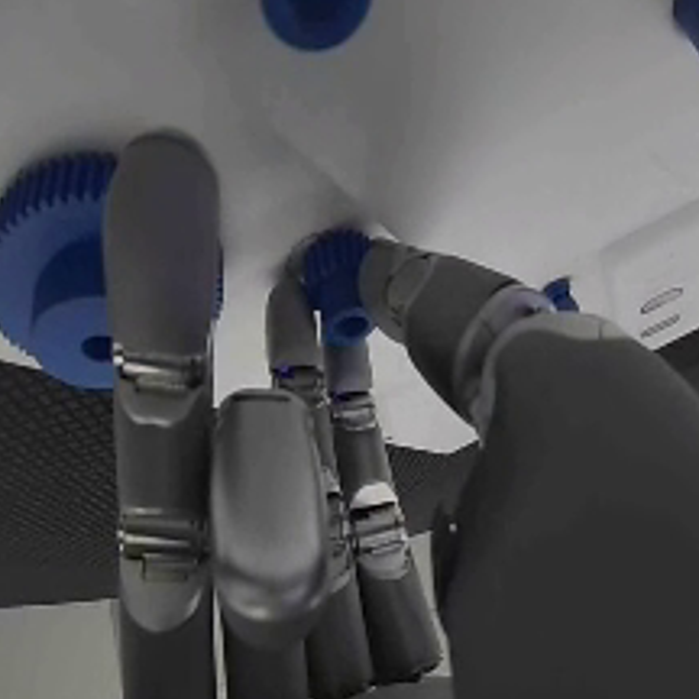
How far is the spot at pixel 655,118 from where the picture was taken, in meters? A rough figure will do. about 0.10 meters
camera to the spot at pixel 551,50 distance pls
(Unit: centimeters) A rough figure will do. about 8 centimeters
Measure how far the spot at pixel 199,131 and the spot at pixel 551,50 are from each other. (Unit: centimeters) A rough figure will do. about 7 centimeters
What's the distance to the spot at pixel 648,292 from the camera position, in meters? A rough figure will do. about 0.18 meters
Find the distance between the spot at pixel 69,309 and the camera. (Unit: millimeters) about 88 millimeters
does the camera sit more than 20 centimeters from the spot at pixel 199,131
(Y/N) N
